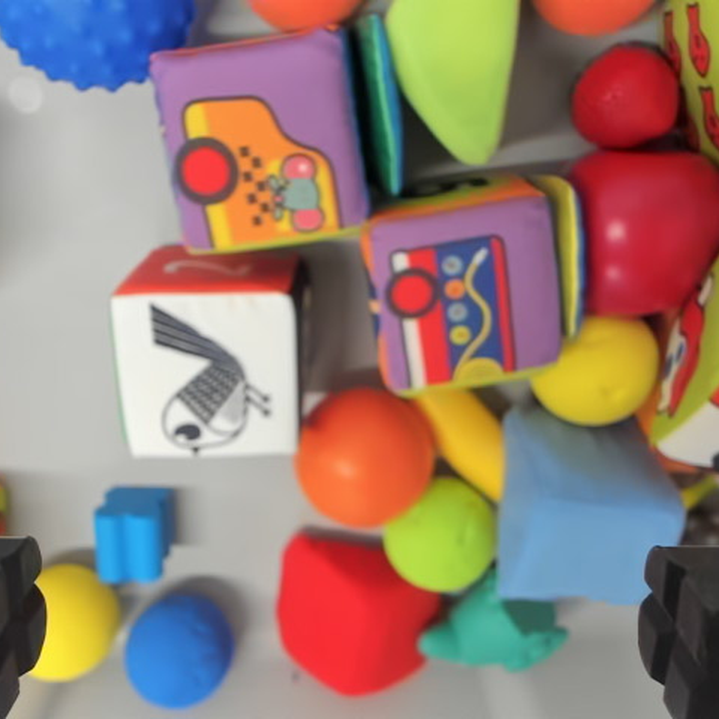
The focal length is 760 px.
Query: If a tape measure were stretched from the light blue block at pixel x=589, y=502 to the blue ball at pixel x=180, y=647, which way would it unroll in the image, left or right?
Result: left
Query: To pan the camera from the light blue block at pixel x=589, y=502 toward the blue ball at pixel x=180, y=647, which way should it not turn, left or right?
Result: right
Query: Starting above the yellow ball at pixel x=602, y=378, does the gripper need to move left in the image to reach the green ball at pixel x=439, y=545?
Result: yes
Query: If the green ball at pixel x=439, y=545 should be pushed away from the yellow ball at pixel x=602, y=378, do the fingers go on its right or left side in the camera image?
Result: right
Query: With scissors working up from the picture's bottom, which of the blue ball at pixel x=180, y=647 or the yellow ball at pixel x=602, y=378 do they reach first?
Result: the blue ball
